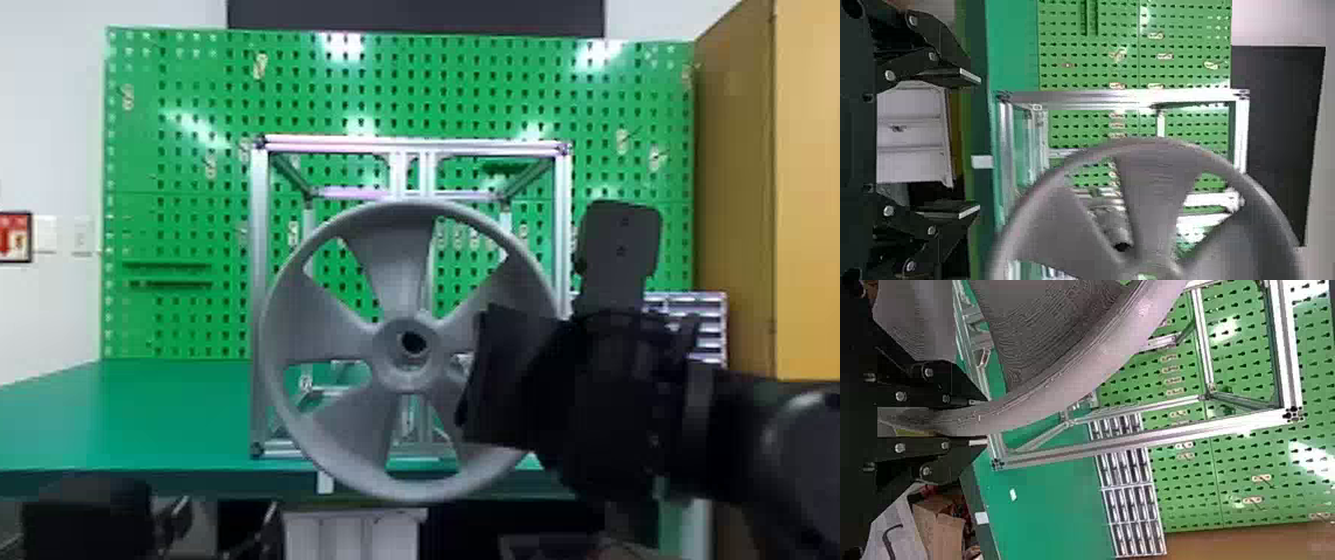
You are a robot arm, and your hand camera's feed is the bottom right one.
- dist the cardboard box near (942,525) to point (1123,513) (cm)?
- 68.6 centimetres.
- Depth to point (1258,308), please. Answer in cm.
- 100.2 centimetres.
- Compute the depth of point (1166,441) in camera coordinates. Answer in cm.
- 34.3 centimetres.
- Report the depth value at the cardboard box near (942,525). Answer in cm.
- 80.0 centimetres.
